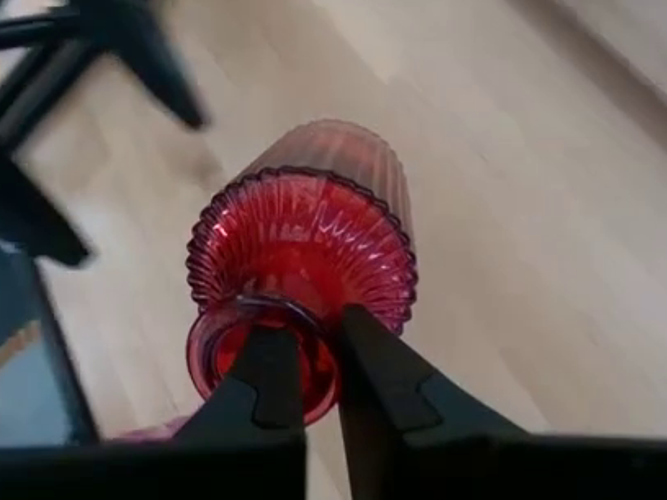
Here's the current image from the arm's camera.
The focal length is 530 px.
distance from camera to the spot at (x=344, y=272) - 11.7 centimetres
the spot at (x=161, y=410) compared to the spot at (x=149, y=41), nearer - the spot at (x=149, y=41)
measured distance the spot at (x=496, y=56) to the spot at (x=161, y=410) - 37.1 centimetres
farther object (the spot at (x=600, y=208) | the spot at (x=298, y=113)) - the spot at (x=298, y=113)
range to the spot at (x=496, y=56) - 36.4 centimetres
